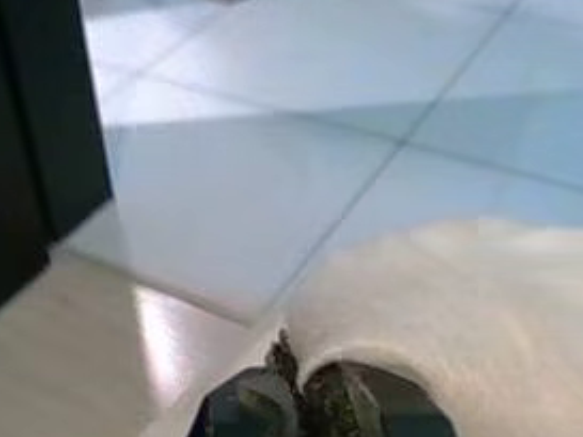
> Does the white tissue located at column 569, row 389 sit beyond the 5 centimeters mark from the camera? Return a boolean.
True
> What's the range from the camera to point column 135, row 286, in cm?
~121 centimeters
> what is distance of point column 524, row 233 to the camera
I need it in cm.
~14 centimeters
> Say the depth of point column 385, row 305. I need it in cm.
~10 centimeters
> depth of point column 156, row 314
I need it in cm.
~117 centimeters
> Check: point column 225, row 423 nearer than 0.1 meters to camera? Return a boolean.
True
